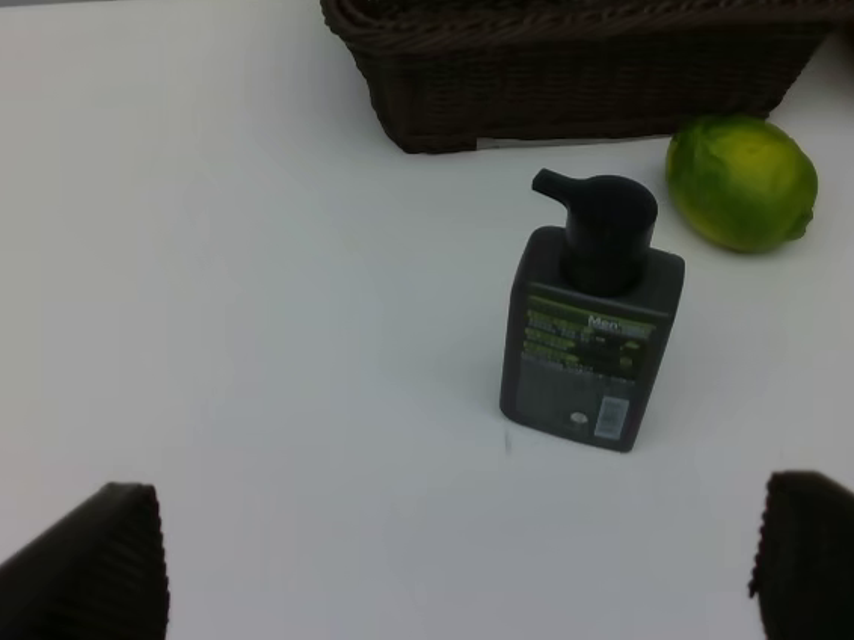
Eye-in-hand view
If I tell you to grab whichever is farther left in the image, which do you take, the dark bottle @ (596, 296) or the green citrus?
the dark bottle
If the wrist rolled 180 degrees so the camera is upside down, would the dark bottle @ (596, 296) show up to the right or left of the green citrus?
right
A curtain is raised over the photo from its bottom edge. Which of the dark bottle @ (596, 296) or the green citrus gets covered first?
the dark bottle
